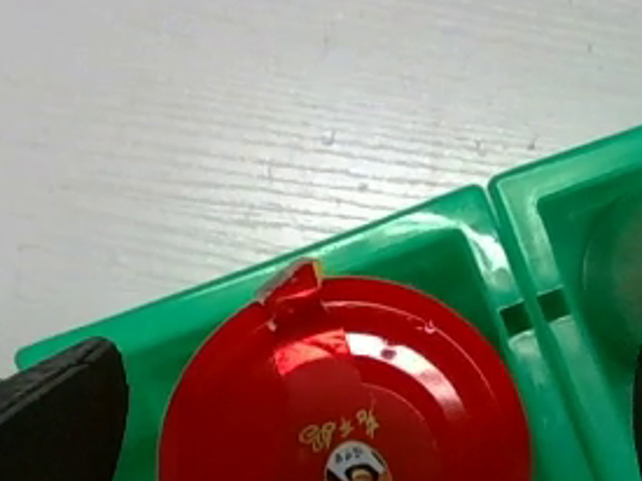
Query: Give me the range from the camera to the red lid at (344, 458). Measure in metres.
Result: 0.158 metres or so.
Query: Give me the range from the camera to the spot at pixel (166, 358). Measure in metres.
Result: 0.234 metres or so.
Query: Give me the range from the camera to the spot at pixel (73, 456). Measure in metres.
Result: 0.130 metres or so.
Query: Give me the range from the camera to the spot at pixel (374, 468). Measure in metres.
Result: 0.158 metres or so.
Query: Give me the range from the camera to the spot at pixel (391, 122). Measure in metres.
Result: 0.307 metres or so.
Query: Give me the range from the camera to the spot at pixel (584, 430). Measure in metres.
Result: 0.218 metres or so.
